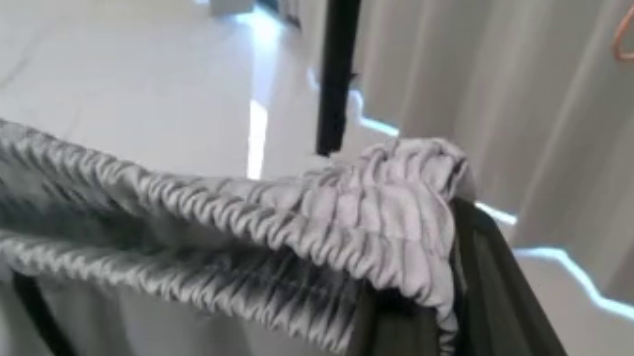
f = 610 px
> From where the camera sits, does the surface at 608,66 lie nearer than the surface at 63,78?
Yes
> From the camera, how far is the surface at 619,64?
1.13 m
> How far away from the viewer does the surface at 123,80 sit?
1.88 m
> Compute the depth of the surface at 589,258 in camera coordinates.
1.38 m
